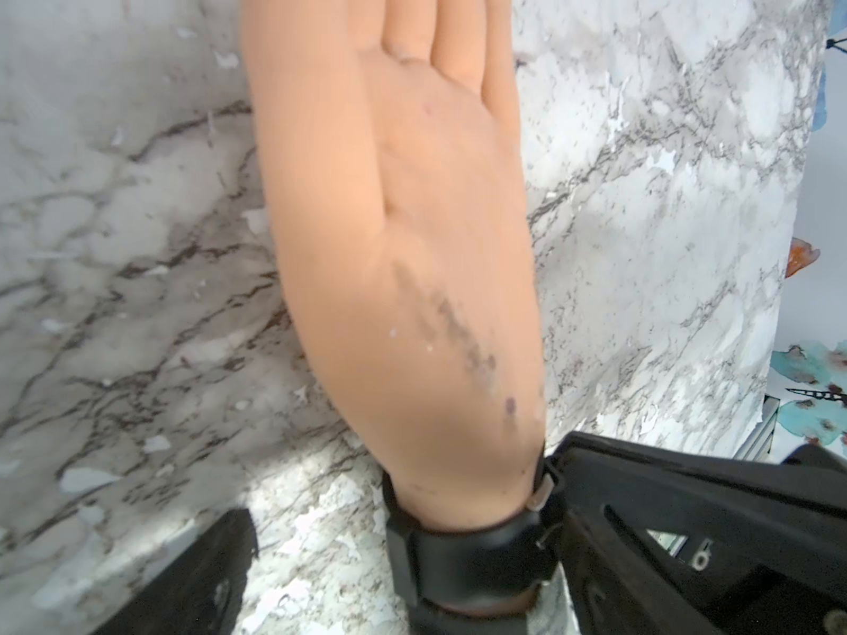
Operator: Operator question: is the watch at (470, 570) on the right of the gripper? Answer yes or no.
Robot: yes
